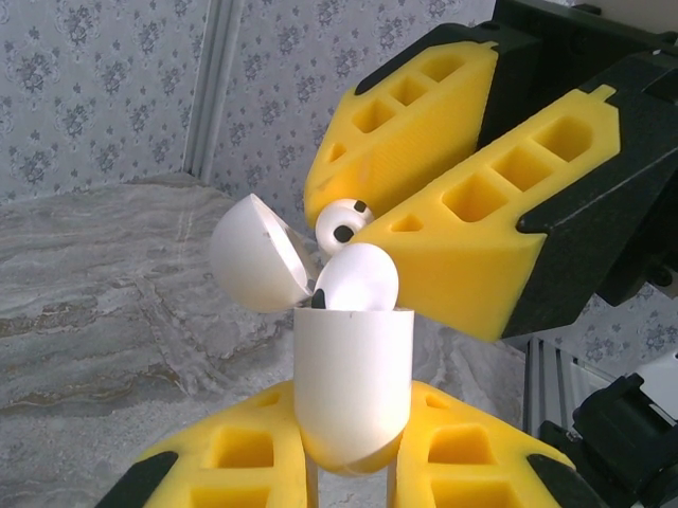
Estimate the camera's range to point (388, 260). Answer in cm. Maybe 7.3 centimetres.
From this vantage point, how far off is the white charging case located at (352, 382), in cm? 6.5 centimetres or so.
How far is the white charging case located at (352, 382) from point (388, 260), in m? Around 0.022 metres, point to point.
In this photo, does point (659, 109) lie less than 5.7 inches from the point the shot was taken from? yes
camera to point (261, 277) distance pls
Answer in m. About 0.076 metres.
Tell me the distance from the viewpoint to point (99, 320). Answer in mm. It's 423 millimetres away.
